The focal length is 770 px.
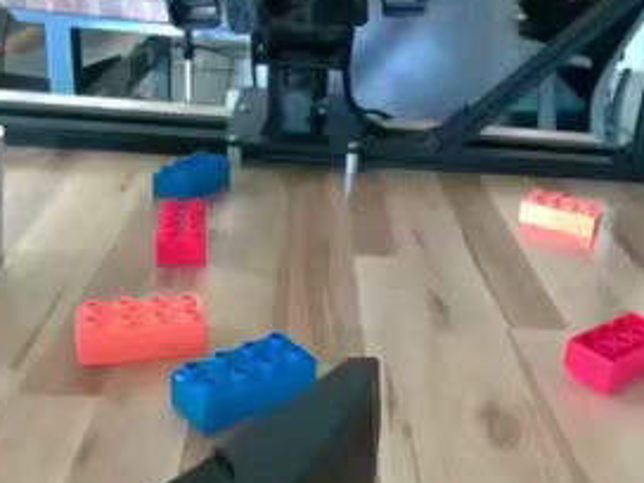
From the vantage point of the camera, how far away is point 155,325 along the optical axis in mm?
425

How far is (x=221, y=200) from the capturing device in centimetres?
64.4

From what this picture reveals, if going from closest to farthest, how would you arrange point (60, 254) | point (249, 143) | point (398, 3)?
point (60, 254) < point (398, 3) < point (249, 143)

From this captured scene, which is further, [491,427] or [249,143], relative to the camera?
[249,143]

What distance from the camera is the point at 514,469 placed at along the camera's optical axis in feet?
1.142

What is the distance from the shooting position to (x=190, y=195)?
64.5cm

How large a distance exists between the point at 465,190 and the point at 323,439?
63.9 cm

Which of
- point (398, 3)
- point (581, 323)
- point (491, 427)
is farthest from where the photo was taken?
point (398, 3)

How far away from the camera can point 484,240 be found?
59.7 centimetres

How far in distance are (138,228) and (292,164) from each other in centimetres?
19.1

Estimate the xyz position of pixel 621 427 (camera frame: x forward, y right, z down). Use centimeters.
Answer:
(37.9, 15.6, 9.8)

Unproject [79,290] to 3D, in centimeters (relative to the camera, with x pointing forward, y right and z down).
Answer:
(49.6, -14.3, 3.0)

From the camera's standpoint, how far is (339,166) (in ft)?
2.401

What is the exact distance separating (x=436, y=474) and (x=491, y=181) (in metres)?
0.427

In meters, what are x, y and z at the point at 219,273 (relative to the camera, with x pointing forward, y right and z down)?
(0.527, -0.065, 0.021)

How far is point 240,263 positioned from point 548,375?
0.736ft

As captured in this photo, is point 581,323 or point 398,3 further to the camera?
point 398,3

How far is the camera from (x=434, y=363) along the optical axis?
17.00 inches

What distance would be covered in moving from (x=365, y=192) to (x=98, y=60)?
5.711ft

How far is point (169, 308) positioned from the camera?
1.430ft

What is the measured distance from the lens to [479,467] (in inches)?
13.78

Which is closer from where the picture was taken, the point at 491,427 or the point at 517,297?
the point at 491,427

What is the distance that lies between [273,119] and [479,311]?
330 millimetres
